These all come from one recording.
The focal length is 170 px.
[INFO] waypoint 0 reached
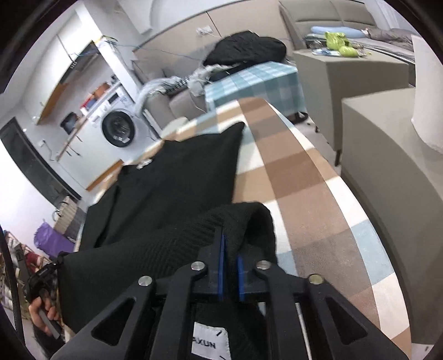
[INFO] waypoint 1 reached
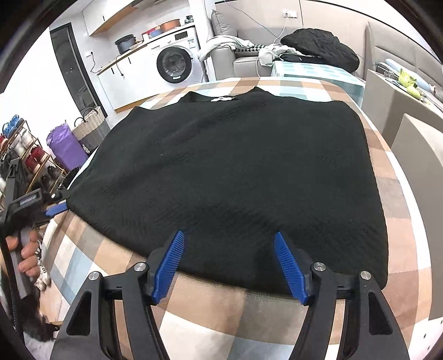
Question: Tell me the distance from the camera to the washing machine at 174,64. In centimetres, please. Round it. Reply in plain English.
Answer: 153 centimeters.

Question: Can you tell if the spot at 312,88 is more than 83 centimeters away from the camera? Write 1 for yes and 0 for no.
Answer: 0

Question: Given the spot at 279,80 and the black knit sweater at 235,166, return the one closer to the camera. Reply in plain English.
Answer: Going with the black knit sweater at 235,166.

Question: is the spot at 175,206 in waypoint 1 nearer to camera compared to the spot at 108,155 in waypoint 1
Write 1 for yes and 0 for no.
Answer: 1

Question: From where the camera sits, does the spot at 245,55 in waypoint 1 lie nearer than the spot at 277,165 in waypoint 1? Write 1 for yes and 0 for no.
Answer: 0

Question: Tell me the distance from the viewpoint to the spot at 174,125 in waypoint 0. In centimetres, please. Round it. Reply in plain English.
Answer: It's roughly 140 centimeters from the lens.

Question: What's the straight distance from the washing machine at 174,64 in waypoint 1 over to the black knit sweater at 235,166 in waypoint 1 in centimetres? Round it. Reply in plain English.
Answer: Straight line: 209 centimeters.

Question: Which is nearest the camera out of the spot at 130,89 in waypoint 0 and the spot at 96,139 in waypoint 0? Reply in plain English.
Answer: I'd say the spot at 130,89 in waypoint 0.

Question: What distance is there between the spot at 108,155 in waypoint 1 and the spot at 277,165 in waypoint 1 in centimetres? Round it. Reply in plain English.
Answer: Estimated: 31 centimeters.

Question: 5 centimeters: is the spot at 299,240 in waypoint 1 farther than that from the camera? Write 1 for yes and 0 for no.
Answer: 1

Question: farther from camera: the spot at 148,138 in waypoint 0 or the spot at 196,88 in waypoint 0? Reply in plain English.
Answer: The spot at 148,138 in waypoint 0 is deeper.

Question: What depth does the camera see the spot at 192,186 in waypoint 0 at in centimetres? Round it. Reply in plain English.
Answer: Its depth is about 26 centimeters.

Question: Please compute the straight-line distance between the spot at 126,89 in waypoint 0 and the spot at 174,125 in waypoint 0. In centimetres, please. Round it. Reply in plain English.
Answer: Straight line: 77 centimeters.

